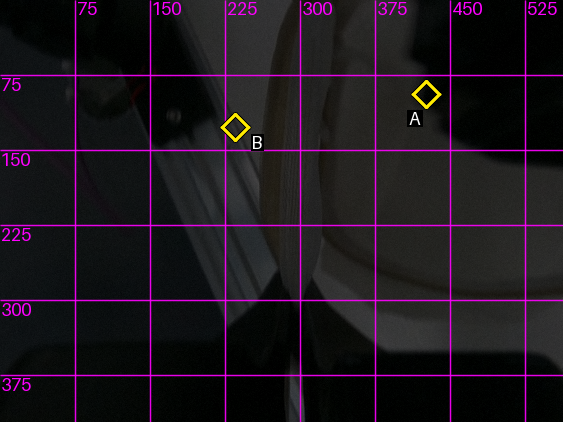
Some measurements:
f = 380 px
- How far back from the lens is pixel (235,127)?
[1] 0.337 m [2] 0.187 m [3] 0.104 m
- [1]
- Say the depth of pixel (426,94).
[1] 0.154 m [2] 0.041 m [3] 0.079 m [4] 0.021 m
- [3]
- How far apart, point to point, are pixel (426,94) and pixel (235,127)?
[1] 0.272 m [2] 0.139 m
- [1]
